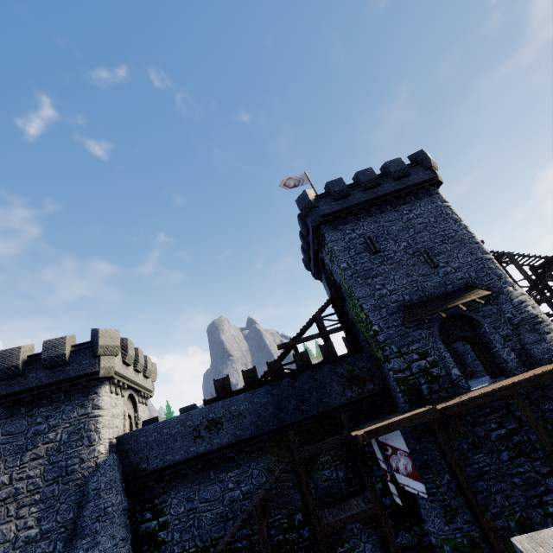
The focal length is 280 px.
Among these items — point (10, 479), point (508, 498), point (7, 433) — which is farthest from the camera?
point (7, 433)

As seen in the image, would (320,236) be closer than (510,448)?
No

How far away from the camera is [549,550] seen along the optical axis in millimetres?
4434

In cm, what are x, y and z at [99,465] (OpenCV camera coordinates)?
(-1006, 1074, 1573)

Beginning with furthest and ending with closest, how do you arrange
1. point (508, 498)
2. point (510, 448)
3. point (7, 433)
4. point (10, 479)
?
point (7, 433) > point (10, 479) > point (510, 448) > point (508, 498)

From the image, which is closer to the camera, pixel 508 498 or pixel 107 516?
pixel 508 498

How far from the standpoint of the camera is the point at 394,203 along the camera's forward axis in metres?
21.8

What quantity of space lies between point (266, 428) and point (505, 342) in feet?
50.4

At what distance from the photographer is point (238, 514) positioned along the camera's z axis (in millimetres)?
16000

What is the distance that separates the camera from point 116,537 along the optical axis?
46.5 feet

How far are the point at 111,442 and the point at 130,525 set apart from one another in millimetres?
4620

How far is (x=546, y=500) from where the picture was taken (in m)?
12.4

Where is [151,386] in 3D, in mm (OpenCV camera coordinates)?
(-12037, 10621, 26656)

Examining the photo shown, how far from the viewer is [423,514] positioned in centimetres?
1331

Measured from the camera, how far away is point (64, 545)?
1395 cm

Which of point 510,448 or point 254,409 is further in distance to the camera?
point 254,409

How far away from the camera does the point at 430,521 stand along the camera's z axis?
1288cm

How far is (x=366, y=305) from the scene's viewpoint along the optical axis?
61.1 feet

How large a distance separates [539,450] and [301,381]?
12418 millimetres

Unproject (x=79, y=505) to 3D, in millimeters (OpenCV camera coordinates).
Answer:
(-10544, 12205, 14766)

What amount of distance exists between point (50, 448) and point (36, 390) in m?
3.51

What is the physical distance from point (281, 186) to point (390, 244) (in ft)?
36.8

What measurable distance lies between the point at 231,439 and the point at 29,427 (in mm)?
11771
